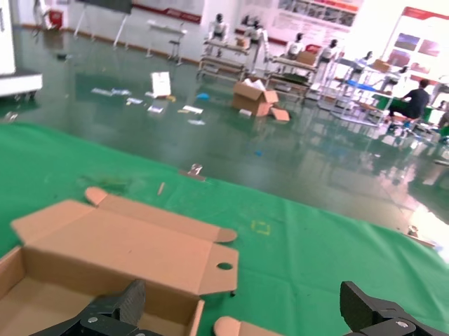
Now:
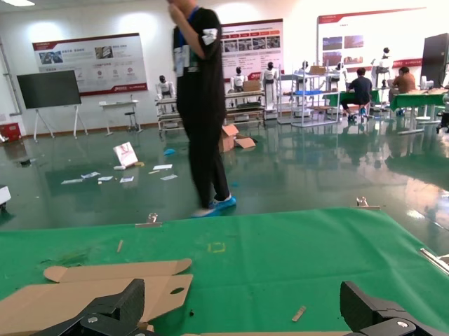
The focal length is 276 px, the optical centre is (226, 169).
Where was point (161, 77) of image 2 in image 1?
[219, 15]
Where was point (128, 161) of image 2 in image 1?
[161, 91]
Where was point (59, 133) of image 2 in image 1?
[100, 38]
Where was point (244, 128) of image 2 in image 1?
[281, 98]
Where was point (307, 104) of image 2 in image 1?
[353, 97]
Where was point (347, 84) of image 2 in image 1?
[404, 91]
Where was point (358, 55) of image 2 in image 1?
[428, 65]
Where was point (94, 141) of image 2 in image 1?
[131, 58]
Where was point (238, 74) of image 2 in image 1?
[297, 40]
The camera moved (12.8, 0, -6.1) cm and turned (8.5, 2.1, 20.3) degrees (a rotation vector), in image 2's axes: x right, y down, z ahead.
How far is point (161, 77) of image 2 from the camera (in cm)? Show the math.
Match in image 1: (219, 15)
Lens distortion: small
Without the rotation = (219, 15) rotated by (-8.5, -2.1, -20.3) degrees = (167, 76)
Parallax in x = 167 − 161 = 6 px, too small to triangulate
Depth by eye ≈ 584.2 cm
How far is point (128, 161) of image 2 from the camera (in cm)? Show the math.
Match in image 1: (161, 91)
Lens distortion: small
Without the rotation = (161, 91) rotated by (-8.5, -2.1, -20.3) degrees = (136, 161)
Parallax in x = 136 − 128 = 8 px, too small to triangulate
Depth by eye ≈ 395.3 cm
